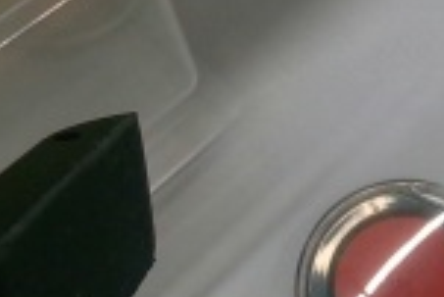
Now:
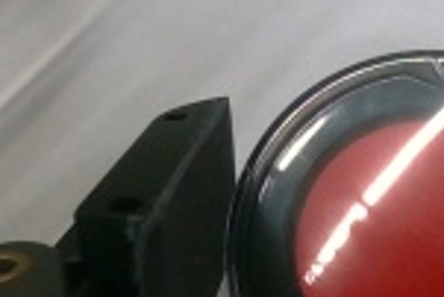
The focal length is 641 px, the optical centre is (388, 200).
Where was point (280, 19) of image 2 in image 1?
[331, 140]
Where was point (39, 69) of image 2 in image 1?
[180, 168]
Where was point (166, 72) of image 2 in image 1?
[259, 171]
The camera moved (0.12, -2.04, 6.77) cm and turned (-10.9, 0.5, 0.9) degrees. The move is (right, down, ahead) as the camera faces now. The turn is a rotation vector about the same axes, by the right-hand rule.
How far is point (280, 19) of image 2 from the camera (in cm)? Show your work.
In image 1: (331, 140)
Lens distortion: small
Without the rotation = (331, 140) rotated by (10.9, -0.5, -0.9) degrees = (321, 14)
Disparity in x = 321 − 280 = 41 px
Pixels from centre = 321 − 388 = -67 px
Depth = (focal length × move right − pixels from centre × move ahead) ÷ disparity = (641 × 0.12 − (-67) × 6.77) ÷ 41 = (76.92 − (-453.59)) ÷ 41 = 530.51 ÷ 41 = 12.9 cm
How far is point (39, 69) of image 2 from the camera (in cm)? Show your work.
In image 1: (180, 168)
Lens distortion: small
Without the rotation = (180, 168) rotated by (10.9, -0.5, -0.9) degrees = (166, 46)
Disparity in x = 166 − 39 = 127 px
Pixels from centre = 166 − 388 = -222 px
Depth = (focal length × move right − pixels from centre × move ahead) ÷ disparity = (641 × 0.12 − (-222) × 6.77) ÷ 127 = (76.92 − (-1502.94)) ÷ 127 = 1579.86 ÷ 127 = 12.4 cm
